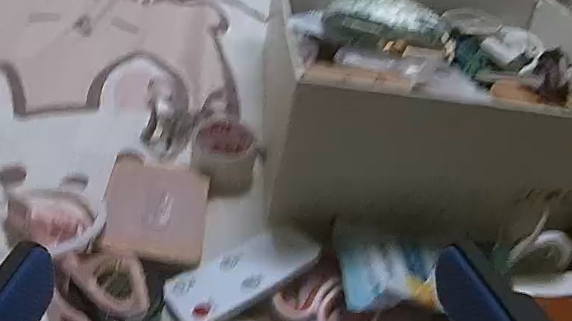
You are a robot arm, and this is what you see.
[request] Does the pink booklet come before or after the image centre in a right-to-left scan?
[reply] after
[request] From the camera's view, a person staring at the white card at (242, 278) hears 'look at the pink booklet'. Which way do they turn, left or right?
[reply] left
[request] If the photo is cropped starting at the lower edge, would the pink booklet be removed before the tape roll?
[reply] yes
